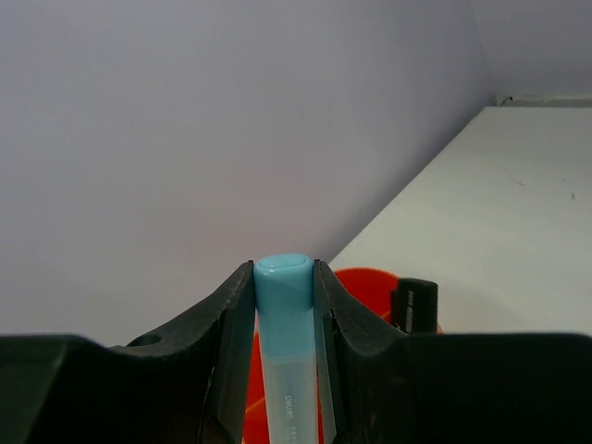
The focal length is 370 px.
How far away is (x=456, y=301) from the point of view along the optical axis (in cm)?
32.3

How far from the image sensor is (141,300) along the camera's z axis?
38.0 cm

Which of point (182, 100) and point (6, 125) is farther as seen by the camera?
point (182, 100)

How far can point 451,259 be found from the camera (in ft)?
1.18

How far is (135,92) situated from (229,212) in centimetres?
14.8

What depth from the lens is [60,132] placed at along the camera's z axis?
1.019 ft

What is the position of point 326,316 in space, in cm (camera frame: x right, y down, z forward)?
(0.7, 2.3, 9.1)

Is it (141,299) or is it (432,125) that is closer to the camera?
(141,299)

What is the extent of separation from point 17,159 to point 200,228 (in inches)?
6.61

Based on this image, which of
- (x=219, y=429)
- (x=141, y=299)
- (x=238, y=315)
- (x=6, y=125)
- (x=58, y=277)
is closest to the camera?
(x=219, y=429)

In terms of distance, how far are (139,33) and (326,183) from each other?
0.821 feet

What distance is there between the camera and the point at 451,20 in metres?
0.48

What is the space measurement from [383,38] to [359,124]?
10.6 cm

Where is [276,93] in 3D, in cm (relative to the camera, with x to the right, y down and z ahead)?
(-2.3, -14.1, 39.3)

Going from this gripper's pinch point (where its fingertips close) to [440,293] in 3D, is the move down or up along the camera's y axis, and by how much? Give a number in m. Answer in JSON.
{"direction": "down", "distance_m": 0.045}

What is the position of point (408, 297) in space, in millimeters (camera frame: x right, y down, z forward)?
(62, 41, 204)

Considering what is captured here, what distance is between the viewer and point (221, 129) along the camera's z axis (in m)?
0.38

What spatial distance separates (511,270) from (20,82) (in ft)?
1.43

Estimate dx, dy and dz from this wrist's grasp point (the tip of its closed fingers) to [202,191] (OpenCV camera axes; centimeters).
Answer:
(-9.4, -5.3, 23.3)

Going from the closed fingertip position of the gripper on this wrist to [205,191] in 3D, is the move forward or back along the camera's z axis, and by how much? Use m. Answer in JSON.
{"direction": "forward", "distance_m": 0.234}

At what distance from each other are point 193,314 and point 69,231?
0.30m

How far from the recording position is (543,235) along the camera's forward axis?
323 mm

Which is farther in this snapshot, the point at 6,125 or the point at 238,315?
the point at 6,125

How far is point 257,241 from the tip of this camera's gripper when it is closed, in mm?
280

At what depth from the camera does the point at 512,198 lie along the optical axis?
37.2 cm

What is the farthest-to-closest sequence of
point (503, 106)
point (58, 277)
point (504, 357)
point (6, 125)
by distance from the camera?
point (503, 106), point (58, 277), point (6, 125), point (504, 357)

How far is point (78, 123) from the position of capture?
31.5 cm
